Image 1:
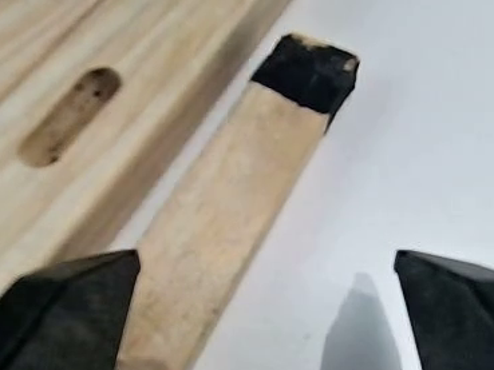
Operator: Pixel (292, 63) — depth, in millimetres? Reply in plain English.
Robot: It's roughly 128mm from the lens.
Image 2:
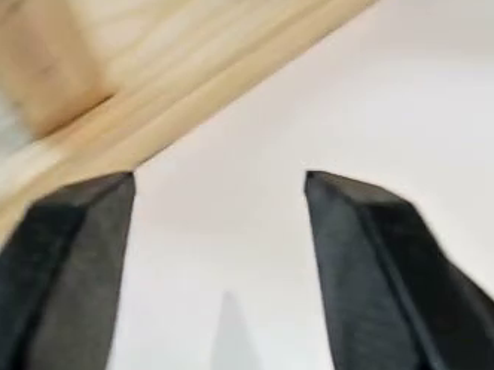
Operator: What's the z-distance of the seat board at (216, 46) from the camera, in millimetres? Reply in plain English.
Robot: Depth: 209mm.
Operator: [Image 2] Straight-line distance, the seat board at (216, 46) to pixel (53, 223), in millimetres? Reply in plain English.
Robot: Best guess: 160mm.
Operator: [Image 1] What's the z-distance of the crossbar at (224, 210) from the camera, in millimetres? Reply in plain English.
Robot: About 108mm from the camera.
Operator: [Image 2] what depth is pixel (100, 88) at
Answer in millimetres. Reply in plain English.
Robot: I'd say 184mm.
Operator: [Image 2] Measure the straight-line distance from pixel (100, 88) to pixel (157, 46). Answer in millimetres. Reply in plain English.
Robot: Close to 43mm.
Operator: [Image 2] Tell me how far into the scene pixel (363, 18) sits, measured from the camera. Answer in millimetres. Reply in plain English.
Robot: I'd estimate 256mm.
